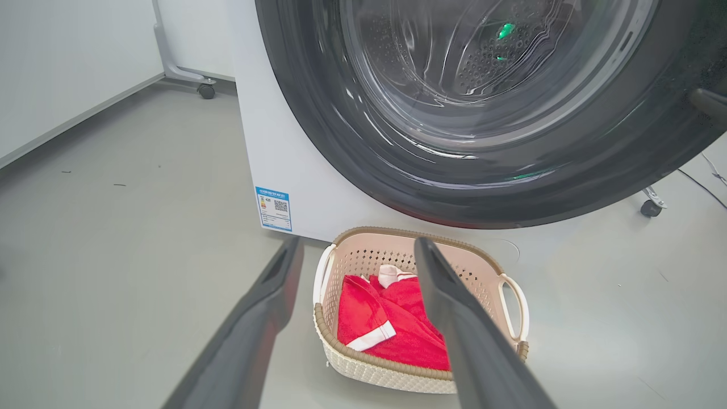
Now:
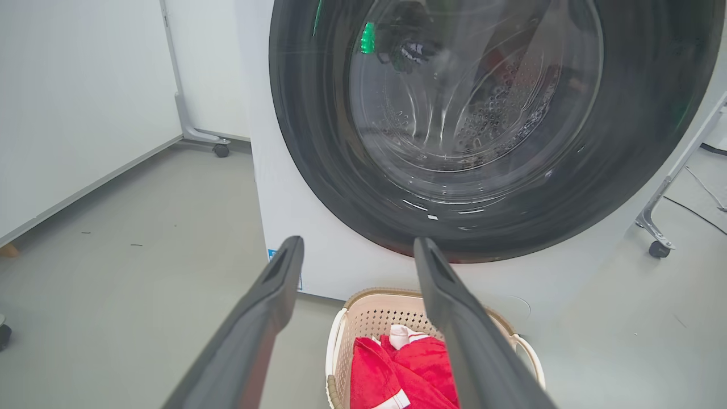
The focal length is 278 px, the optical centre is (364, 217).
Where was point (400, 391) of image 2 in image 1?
[386, 322]
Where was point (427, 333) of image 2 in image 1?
[416, 274]
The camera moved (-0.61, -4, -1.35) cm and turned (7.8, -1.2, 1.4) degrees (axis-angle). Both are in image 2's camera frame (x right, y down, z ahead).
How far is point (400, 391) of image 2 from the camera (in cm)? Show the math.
In image 1: (386, 322)
Lens distortion: small
Without the rotation = (386, 322) rotated by (-7.8, 1.2, -1.4) degrees = (397, 367)
Shift in y = 367 - 391 = -24 px
Pixels from centre = 367 - 217 = 150 px
Depth = (focal length · move down - pixels from centre · move ahead) / shift = (278 · (-4) - 150 · (-1.35)) / (-24) = (-1112 - (-202.5)) / (-24) = -909.5 / (-24) = 37.9 cm
